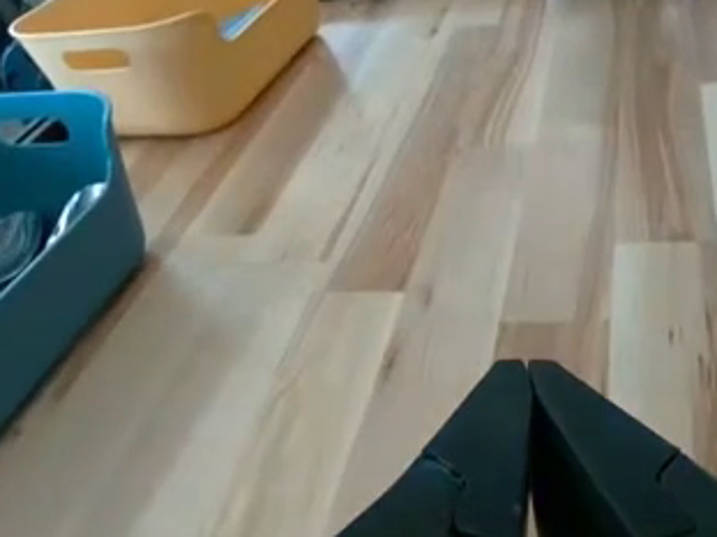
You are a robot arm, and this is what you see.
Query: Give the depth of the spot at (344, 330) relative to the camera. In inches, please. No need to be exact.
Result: It's roughly 12 in from the lens.
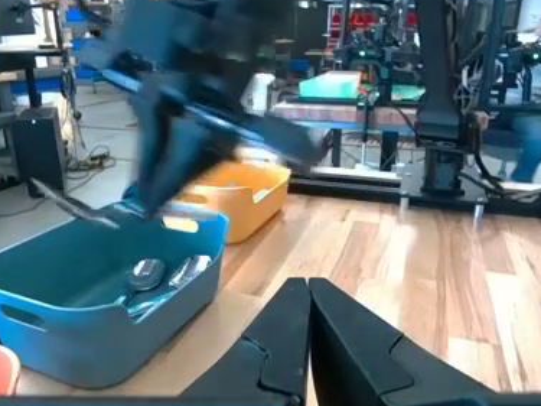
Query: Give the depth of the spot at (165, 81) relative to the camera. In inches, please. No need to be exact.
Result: It's roughly 12 in from the lens.
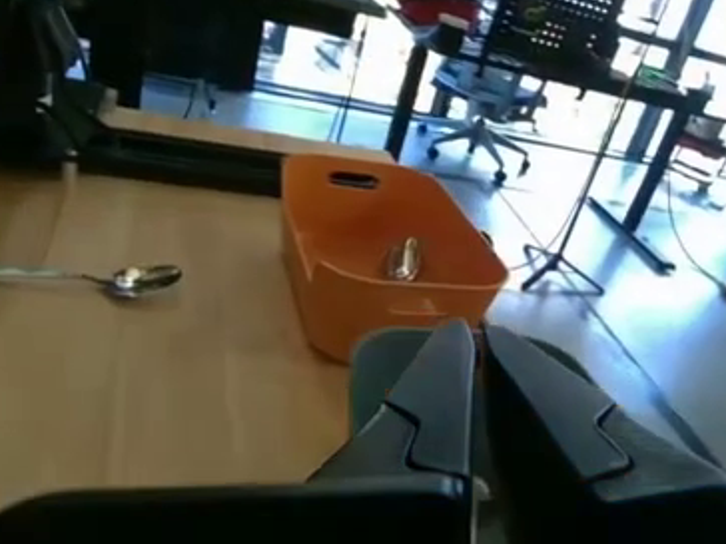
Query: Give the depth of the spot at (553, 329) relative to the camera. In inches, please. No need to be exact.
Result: It's roughly 90 in from the lens.
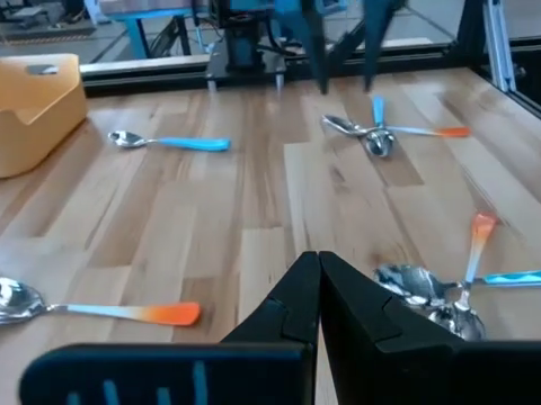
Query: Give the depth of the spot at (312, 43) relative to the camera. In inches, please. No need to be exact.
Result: It's roughly 12 in from the lens.
